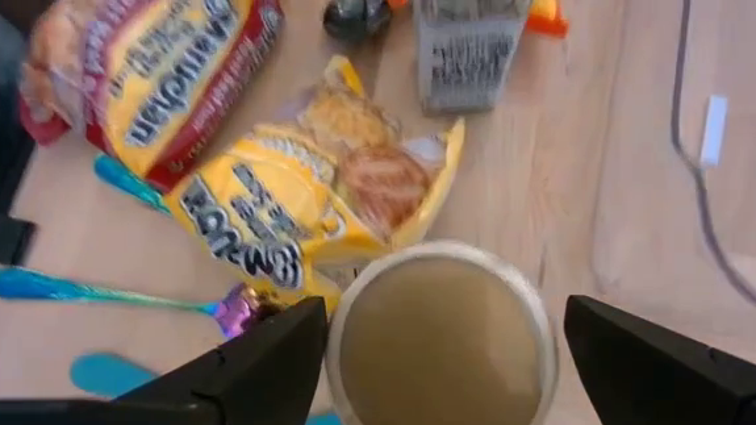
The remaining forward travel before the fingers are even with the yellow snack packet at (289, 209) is 77 mm.
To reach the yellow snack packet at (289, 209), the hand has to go left.
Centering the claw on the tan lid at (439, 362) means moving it 2 mm to the left and 9 mm down.
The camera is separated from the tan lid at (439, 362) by 104 mm.
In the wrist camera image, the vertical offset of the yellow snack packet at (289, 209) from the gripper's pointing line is 4 mm up.
